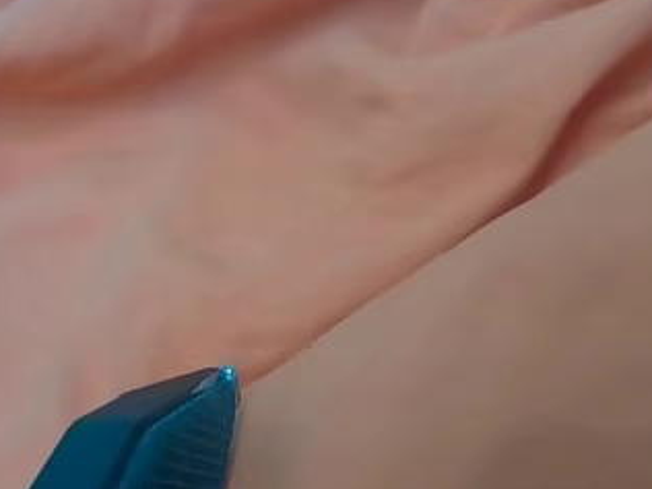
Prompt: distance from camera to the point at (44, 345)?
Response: 5.3 inches

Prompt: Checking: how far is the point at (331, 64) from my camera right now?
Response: 6.7 inches

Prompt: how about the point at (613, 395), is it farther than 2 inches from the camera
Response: Yes

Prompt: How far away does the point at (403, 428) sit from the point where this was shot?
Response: 3.8 inches

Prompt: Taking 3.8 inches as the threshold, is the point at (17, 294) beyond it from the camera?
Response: Yes

